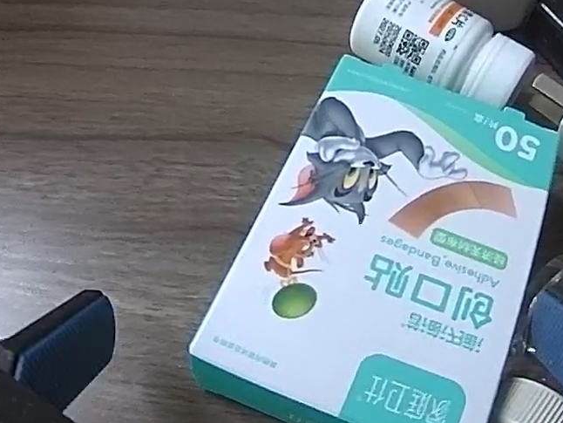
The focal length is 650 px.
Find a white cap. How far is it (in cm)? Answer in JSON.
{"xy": [500, 65], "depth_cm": 19.9}
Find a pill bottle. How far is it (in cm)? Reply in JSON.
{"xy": [408, 25], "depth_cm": 20.6}
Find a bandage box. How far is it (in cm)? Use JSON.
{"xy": [364, 309], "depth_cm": 15.1}
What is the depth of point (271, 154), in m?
0.21
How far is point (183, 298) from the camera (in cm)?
17.9
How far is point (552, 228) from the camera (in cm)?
20.0
